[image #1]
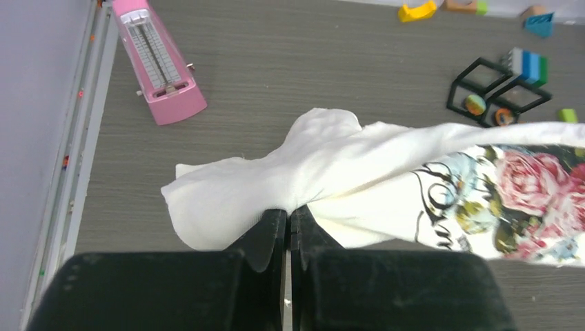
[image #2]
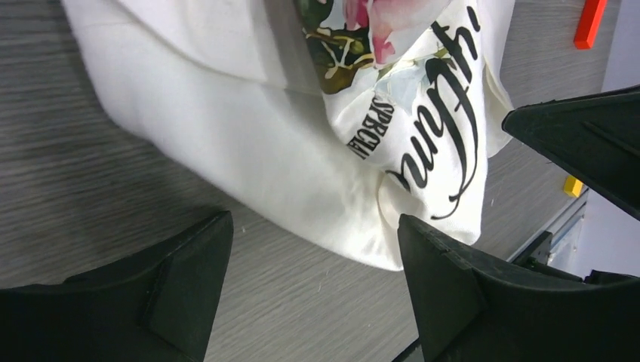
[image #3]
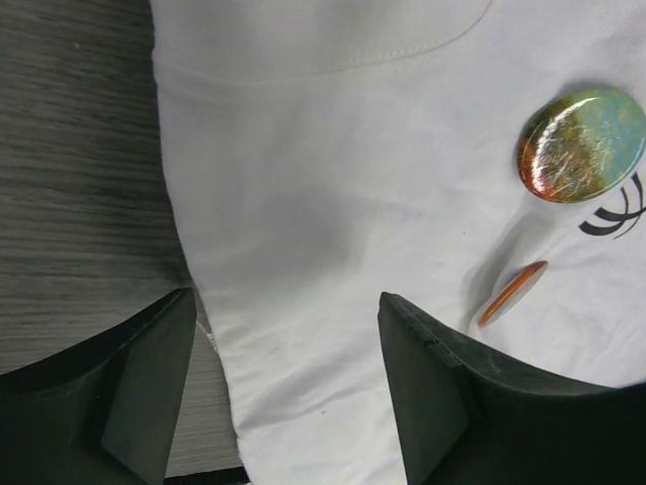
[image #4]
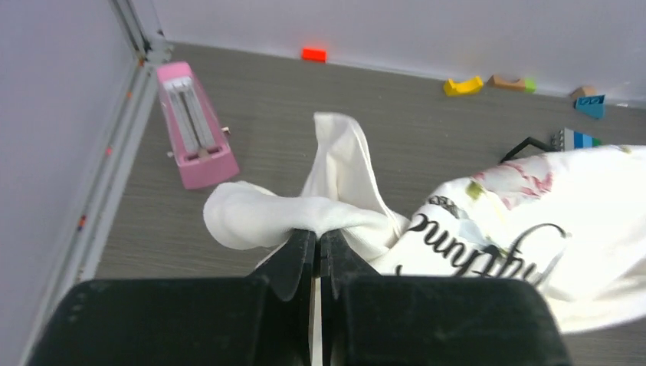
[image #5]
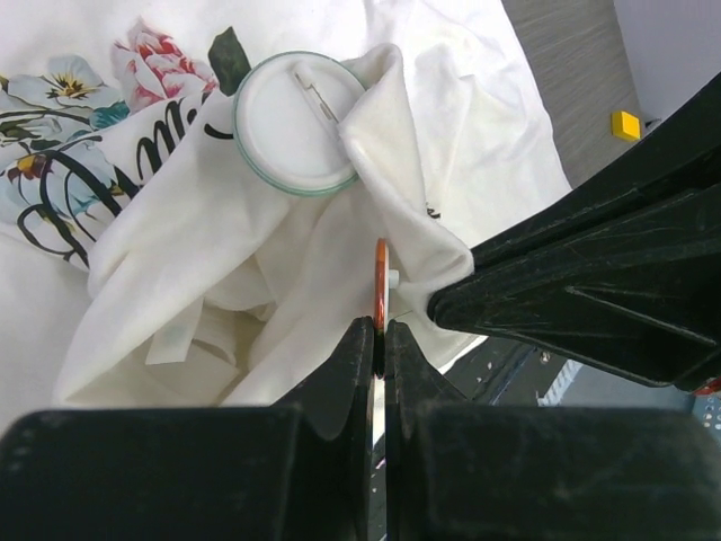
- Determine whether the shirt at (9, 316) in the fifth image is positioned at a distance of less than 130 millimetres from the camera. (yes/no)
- no
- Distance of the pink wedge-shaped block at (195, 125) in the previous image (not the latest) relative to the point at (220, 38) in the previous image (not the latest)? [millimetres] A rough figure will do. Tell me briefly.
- Estimated: 318 millimetres.
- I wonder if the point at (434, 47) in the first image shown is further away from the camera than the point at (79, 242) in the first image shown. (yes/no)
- yes
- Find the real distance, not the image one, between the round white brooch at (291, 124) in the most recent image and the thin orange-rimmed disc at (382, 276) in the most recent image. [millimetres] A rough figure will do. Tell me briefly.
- roughly 52 millimetres
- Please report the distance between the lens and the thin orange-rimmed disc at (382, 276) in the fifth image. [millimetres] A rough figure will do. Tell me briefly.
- Close to 136 millimetres.
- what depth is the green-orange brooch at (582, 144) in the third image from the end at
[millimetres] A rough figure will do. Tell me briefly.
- That's 167 millimetres.
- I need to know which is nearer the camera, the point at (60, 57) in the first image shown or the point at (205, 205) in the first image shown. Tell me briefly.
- The closer one is the point at (205, 205) in the first image shown.
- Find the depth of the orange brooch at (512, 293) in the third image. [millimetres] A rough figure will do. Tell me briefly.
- Depth: 205 millimetres.
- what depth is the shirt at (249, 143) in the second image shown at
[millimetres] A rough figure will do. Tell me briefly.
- 137 millimetres or so.
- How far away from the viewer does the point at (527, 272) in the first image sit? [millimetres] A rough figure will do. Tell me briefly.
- Somewhere near 516 millimetres.
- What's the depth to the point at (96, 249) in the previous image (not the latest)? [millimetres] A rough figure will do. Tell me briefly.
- 481 millimetres.
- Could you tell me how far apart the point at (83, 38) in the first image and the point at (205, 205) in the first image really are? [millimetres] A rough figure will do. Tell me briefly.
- Approximately 621 millimetres.
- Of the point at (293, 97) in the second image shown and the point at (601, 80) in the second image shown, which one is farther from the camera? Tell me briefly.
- The point at (601, 80) in the second image shown, I'd say.
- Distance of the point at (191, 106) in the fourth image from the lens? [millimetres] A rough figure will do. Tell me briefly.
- 425 millimetres.
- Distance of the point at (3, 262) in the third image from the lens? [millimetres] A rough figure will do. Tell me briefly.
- Estimated at 120 millimetres.
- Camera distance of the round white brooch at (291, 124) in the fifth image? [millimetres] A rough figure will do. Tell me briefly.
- Depth: 142 millimetres.
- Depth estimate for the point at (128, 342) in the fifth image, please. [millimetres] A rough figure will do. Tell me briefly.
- About 157 millimetres.
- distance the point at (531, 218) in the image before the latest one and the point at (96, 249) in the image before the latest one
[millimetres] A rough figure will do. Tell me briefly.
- I'd say 545 millimetres.
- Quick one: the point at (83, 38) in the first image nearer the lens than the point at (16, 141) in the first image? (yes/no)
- no
